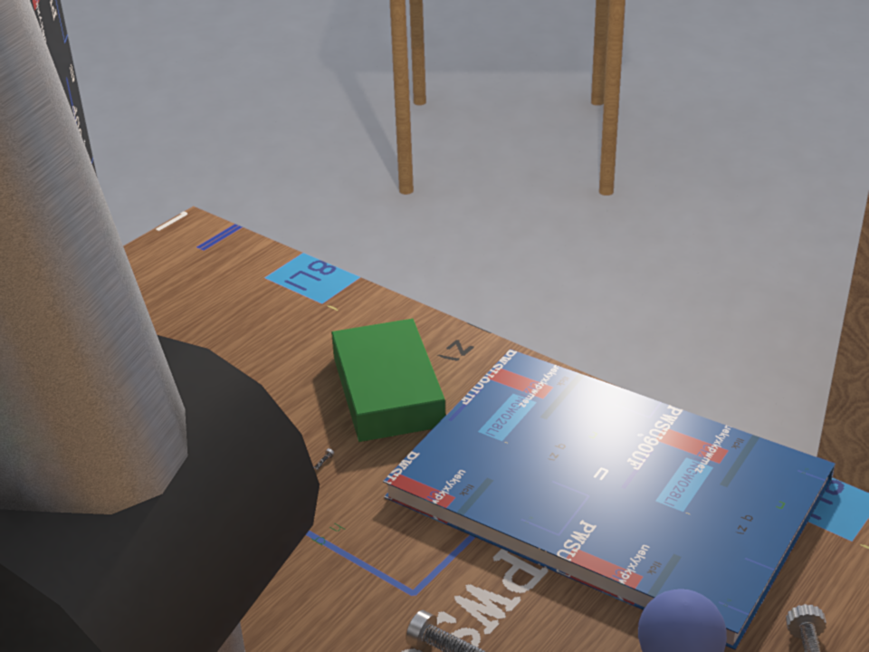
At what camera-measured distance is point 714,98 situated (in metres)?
2.738

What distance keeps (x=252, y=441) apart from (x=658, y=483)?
0.331 m

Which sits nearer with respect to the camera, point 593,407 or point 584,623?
point 584,623

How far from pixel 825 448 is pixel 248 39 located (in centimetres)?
185.5

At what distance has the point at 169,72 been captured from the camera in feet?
9.576

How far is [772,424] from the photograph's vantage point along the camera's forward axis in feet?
6.136

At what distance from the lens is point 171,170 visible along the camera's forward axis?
2544 millimetres

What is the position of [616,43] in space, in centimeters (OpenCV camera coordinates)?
(31.8, -49.4, 223.8)

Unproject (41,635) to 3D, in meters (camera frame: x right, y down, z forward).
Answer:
(-0.125, 0.098, 0.408)

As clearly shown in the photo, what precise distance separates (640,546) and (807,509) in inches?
3.91

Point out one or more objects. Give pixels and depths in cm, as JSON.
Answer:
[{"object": "book", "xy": [614, 488], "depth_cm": 72.7}]

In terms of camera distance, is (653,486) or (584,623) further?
(653,486)

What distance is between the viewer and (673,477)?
733mm

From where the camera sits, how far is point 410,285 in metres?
2.189

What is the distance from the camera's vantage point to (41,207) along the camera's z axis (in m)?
0.376

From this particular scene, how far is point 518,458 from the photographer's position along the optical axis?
750mm

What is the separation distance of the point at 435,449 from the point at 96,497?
361mm

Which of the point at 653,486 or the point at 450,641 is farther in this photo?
the point at 653,486
